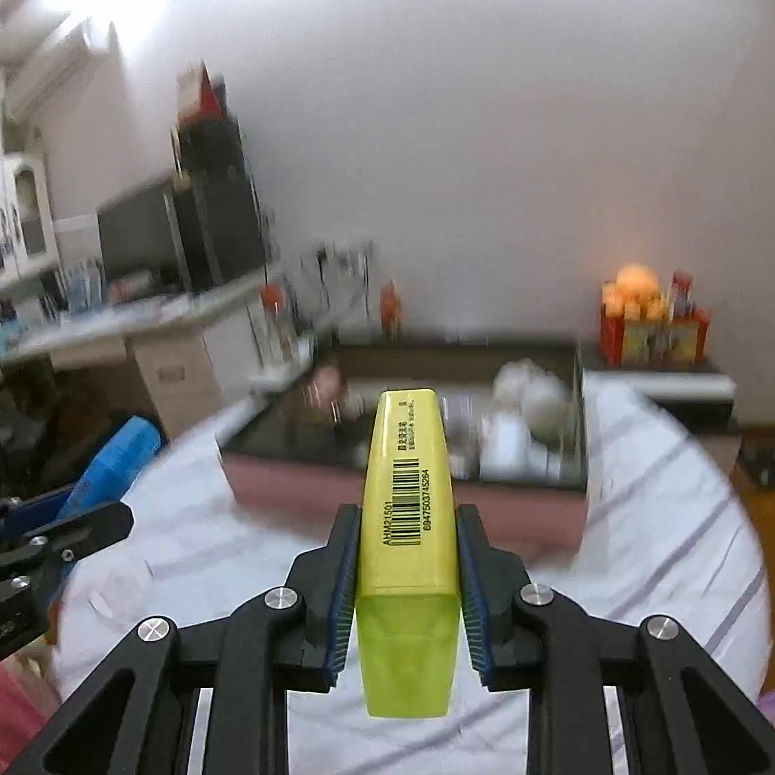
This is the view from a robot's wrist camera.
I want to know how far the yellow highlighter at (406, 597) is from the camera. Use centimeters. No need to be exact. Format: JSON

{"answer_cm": 9}

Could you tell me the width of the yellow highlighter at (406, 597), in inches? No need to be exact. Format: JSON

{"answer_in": 1}

